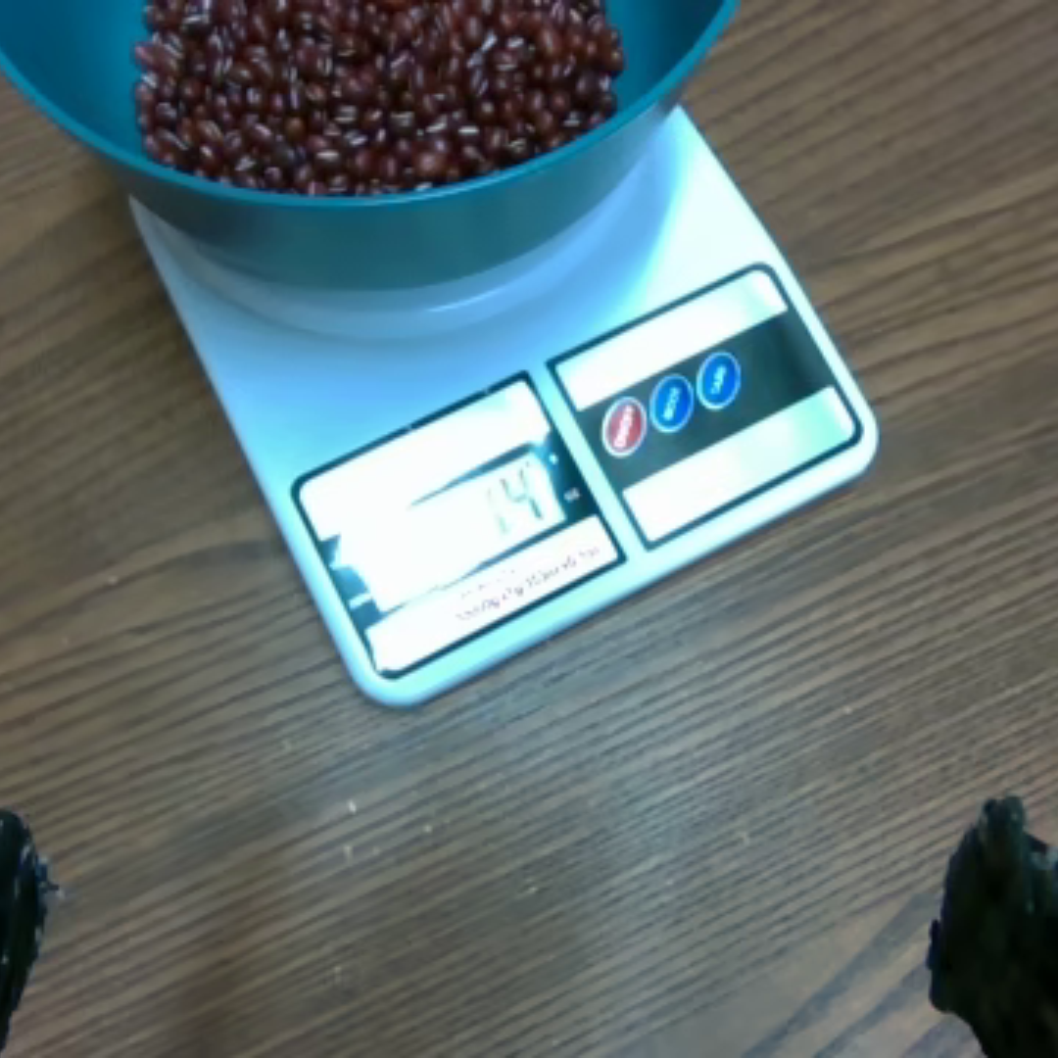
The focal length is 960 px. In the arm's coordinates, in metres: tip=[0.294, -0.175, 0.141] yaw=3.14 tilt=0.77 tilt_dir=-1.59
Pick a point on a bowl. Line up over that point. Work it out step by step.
Bowl: at (424, 236)
Going straight down, the gripper lands at: (493, 854)
Offset right in the picture ≈ -0.015 m
Offset up in the picture ≈ 0.116 m
Picture right, in the arm's axes = (cos(yaw), sin(yaw)) = (cos(3.14), sin(3.14)) = (-1.000, 0.002)
Picture up, in the arm's axes = (-sin(yaw), cos(yaw)) = (-0.002, -1.000)
Move = offset right · picture right + offset up · picture up = -0.015 · (-1.000, 0.002) + 0.116 · (-0.002, -1.000) = (0.015, -0.116) m
New position = tip + move = (0.294, -0.175) + (0.015, -0.116) = (0.309, -0.291) m
Distance to move = √(0.015² + (-0.116)²) = 0.117 m
Lined up before moving (within 0.02 m)? 0.117 ≥ 0.02, so no
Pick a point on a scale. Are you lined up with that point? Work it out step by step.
Scale: at (527, 427)
Going straight down, the gripper lands at: (493, 854)
Offset right in the picture ≈ 0.008 m
Offset up in the picture ≈ 0.104 m
Picture right, in the arm's axes = (cos(yaw), sin(yaw)) = (cos(3.14), sin(3.14)) = (-1.000, 0.002)
Picture up, in the arm's axes = (-sin(yaw), cos(yaw)) = (-0.002, -1.000)
Move = offset right · picture right + offset up · picture up = 0.008 · (-1.000, 0.002) + 0.104 · (-0.002, -1.000) = (-0.008, -0.104) m
New position = tip + move = (0.294, -0.175) + (-0.008, -0.104) = (0.286, -0.279) m
Distance to move = √((-0.008)² + (-0.104)²) = 0.104 m
Lined up (within 0.02 m)? 0.104 ≥ 0.02, so no
